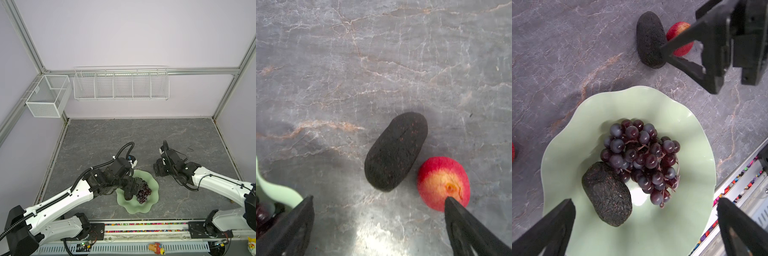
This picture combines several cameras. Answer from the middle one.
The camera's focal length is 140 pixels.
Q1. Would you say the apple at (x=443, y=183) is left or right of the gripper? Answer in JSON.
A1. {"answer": "right"}

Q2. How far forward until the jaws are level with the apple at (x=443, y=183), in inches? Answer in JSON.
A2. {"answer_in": 1.3}

